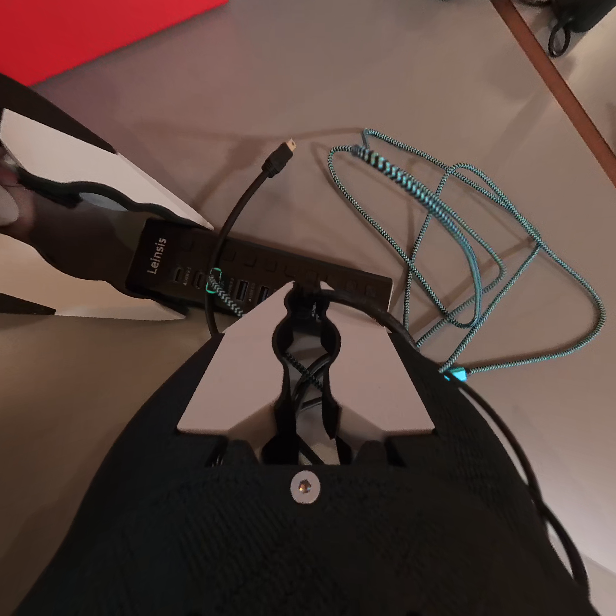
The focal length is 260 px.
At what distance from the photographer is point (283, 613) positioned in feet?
0.12

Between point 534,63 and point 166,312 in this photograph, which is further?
point 534,63

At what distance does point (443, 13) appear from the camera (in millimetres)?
240

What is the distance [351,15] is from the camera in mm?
230

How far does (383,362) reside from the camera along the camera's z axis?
0.08 metres

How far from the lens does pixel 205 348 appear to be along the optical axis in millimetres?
89

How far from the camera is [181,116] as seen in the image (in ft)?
0.66

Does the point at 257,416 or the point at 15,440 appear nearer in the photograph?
the point at 257,416

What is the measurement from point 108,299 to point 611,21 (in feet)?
1.68

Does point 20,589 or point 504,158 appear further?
point 504,158

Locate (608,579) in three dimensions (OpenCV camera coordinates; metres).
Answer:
(0.215, 0.194, 0.185)

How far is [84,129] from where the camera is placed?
0.427 ft

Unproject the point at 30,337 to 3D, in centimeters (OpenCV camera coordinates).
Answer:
(-18.3, 2.0, 17.0)

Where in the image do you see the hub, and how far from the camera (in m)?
[253,260], 0.169 m

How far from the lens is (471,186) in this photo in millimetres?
219

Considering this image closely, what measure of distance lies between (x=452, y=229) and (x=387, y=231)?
0.06 meters

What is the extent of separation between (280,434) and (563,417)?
21.6 centimetres

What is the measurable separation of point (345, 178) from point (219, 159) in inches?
3.92
